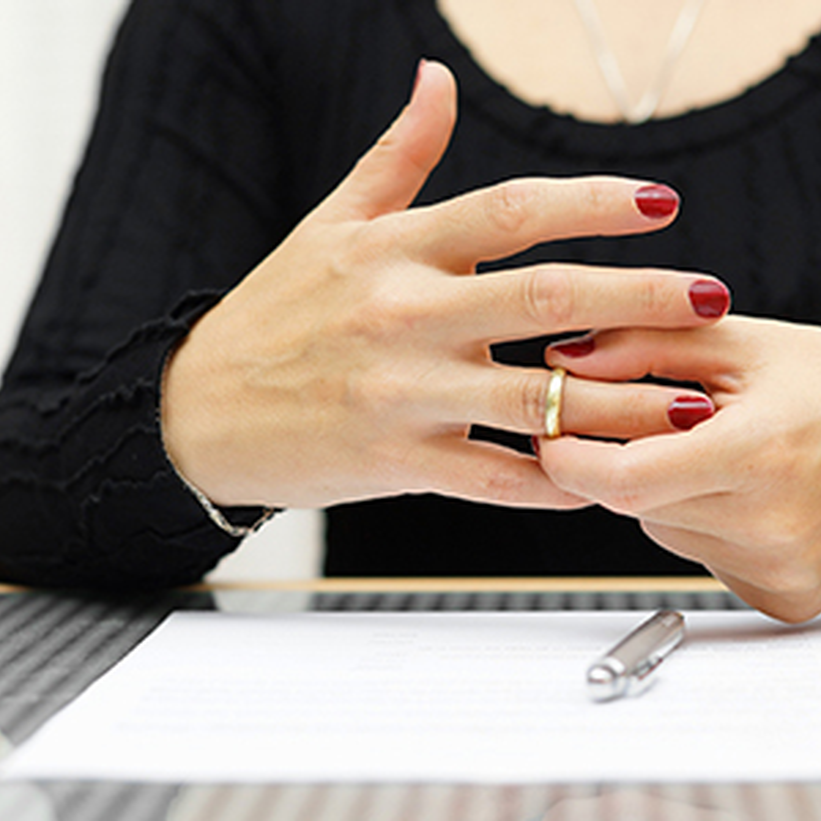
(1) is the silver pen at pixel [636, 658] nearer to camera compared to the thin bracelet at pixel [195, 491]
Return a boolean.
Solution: true
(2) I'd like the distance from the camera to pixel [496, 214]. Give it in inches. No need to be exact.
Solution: 16 in
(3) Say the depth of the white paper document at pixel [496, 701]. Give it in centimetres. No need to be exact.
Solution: 37 cm
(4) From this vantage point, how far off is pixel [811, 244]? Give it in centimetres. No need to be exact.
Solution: 63 cm
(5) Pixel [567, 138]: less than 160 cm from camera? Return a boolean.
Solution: true
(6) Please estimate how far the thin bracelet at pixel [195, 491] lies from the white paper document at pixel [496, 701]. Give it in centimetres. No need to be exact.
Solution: 15 cm
